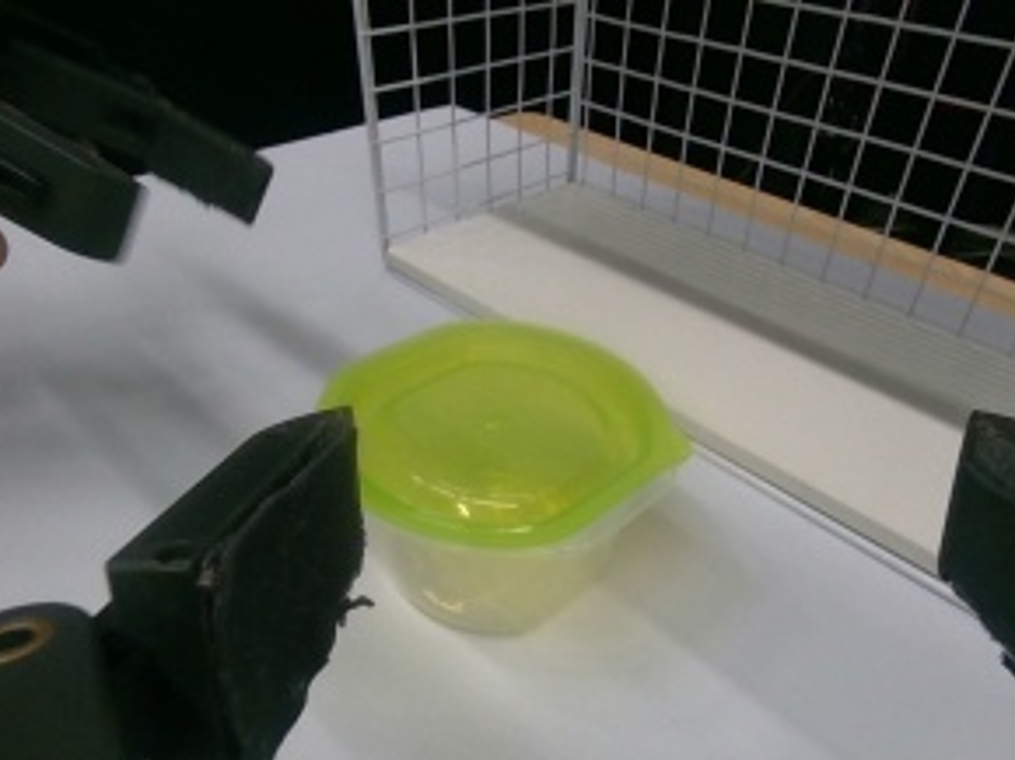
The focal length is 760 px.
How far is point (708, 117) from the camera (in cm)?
55.6
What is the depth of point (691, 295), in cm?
39.8
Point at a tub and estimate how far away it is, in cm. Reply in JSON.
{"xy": [502, 457], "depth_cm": 22.4}
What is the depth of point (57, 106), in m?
0.240
